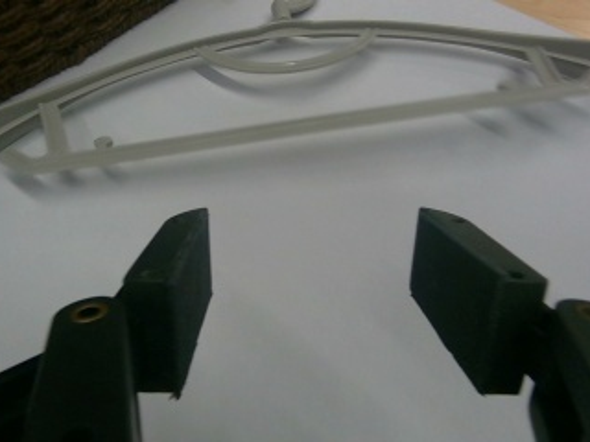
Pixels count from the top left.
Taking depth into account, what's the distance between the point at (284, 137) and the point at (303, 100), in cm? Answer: About 3.2 cm.
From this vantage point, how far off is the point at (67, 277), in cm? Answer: About 20.0 cm.
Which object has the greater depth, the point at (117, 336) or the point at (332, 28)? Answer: The point at (332, 28).
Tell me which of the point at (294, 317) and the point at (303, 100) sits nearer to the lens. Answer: The point at (294, 317).
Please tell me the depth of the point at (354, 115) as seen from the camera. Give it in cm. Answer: About 25.3 cm.
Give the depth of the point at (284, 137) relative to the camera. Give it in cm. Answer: About 24.4 cm.
